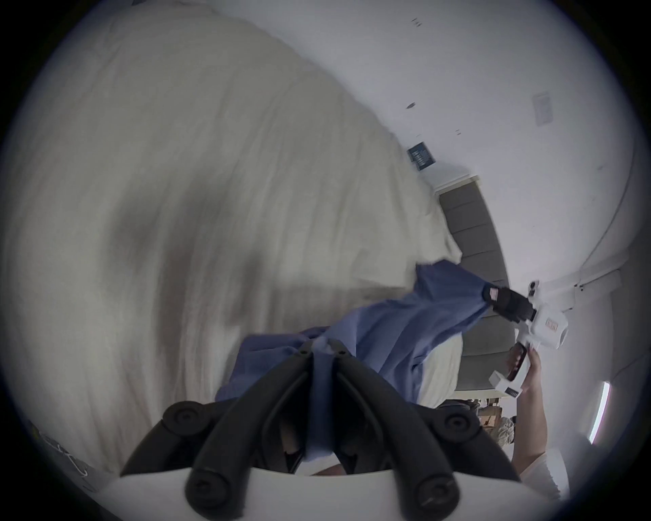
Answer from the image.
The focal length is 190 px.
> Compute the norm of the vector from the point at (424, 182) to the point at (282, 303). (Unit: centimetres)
101.8 cm
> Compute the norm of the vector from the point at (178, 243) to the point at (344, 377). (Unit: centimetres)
17.8 cm
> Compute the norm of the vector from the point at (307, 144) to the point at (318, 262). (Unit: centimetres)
21.6 cm
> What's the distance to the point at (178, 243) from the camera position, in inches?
5.8 in
